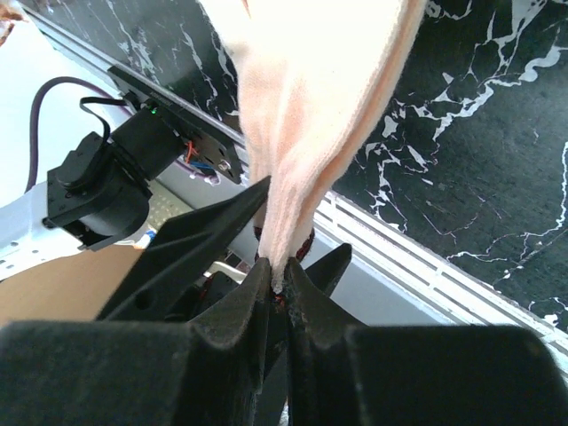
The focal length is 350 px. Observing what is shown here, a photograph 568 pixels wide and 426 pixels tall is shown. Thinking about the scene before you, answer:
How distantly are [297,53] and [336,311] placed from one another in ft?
0.372

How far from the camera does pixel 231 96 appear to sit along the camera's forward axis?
25.9cm

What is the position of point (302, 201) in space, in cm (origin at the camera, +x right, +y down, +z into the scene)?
(0.6, -0.5, 12.7)

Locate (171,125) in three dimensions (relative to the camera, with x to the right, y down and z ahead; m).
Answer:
(-0.116, -0.094, 0.357)

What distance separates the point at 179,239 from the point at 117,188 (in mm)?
155

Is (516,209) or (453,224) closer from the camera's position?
(516,209)

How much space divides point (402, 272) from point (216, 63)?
211mm

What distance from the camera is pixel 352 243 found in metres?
0.309

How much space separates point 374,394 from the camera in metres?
0.029

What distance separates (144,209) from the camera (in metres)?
0.354

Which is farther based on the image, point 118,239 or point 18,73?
point 18,73

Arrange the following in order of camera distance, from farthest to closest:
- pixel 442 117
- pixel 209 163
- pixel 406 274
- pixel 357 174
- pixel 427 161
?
pixel 209 163 → pixel 406 274 → pixel 357 174 → pixel 427 161 → pixel 442 117

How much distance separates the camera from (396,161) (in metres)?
0.186

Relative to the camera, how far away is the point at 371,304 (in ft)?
1.265

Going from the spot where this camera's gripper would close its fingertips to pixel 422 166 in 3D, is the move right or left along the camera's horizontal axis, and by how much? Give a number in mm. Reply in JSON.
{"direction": "right", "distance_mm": 72}

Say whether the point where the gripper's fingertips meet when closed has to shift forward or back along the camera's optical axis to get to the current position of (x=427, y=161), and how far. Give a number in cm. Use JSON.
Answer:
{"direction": "forward", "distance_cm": 2.0}

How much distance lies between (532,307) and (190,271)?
192 millimetres

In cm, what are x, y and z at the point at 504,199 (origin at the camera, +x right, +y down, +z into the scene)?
(9.8, -0.8, 15.3)

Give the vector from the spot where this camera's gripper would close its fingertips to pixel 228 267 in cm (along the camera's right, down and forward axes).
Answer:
(-11.6, 8.7, 58.6)

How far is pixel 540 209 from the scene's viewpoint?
144 millimetres

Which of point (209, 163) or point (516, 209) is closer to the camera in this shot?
point (516, 209)

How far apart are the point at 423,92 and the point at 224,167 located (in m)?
0.244

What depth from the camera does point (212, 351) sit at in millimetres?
39

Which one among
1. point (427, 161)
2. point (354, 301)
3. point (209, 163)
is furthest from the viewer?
point (354, 301)

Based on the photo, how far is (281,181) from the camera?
0.126m

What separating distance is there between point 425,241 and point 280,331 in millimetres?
111

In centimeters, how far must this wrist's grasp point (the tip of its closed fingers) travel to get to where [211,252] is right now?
3.5
